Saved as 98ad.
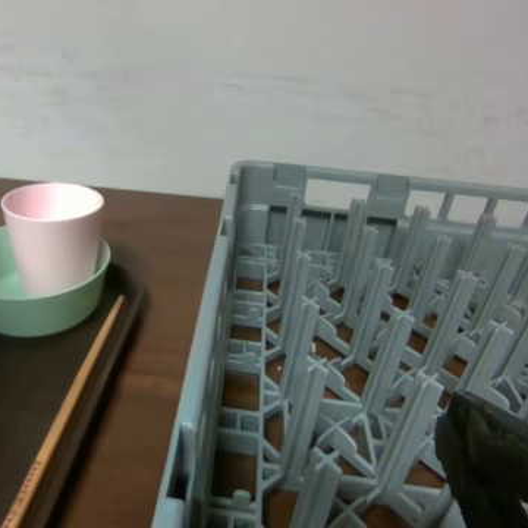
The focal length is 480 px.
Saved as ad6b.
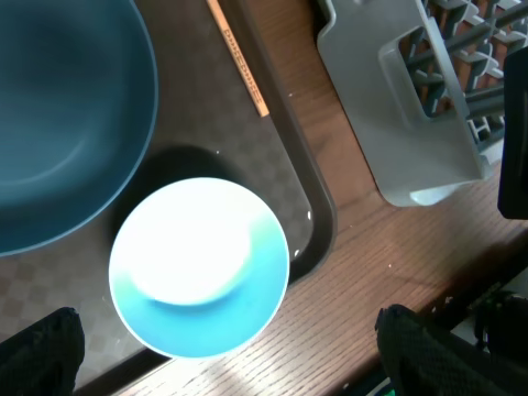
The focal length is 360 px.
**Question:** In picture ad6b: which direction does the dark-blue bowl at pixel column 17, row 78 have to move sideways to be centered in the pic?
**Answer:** right

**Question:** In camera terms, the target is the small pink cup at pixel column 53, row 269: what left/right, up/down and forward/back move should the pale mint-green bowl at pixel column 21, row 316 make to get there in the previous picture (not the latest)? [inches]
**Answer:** right: 0.7 inches, then up: 1.3 inches, then forward: 0.7 inches

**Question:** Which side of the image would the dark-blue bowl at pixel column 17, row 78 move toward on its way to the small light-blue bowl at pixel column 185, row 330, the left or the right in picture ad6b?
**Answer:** right

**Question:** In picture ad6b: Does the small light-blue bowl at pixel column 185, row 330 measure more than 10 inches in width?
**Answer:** nope

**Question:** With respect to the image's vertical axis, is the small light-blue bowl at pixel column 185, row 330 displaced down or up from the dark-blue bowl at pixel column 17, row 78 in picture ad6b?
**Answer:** down

